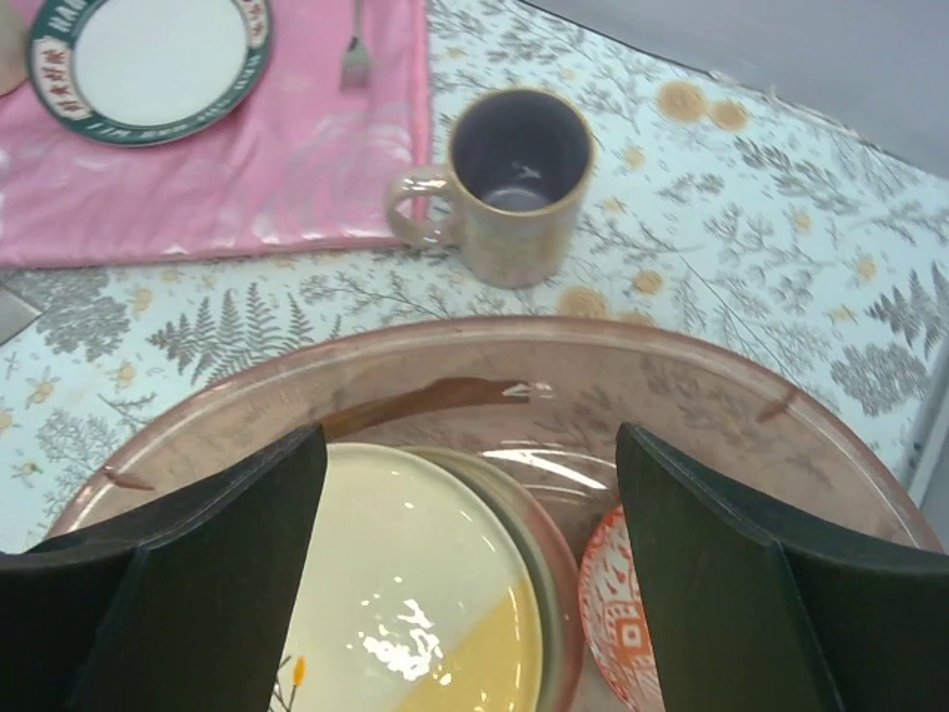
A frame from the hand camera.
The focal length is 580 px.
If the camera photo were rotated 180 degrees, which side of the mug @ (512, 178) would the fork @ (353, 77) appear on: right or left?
right
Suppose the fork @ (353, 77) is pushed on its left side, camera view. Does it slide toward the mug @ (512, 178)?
yes
